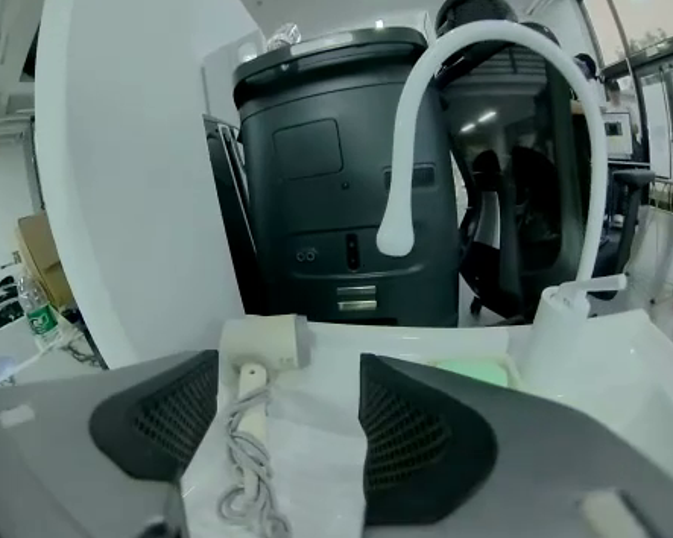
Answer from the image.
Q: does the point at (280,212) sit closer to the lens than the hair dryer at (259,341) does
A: no
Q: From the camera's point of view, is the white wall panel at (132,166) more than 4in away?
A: yes
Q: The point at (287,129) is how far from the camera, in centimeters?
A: ~46cm
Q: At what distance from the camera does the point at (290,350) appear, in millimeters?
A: ~272mm
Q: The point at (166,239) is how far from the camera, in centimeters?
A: ~27cm
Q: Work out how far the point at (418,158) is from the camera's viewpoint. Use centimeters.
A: ~48cm
